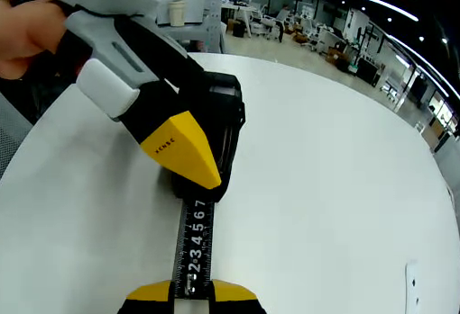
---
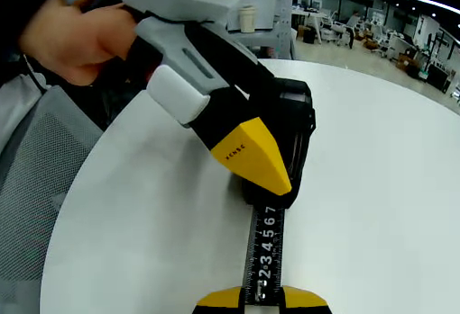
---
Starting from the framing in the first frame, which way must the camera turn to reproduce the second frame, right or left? left
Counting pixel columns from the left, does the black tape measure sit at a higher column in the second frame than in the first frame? yes
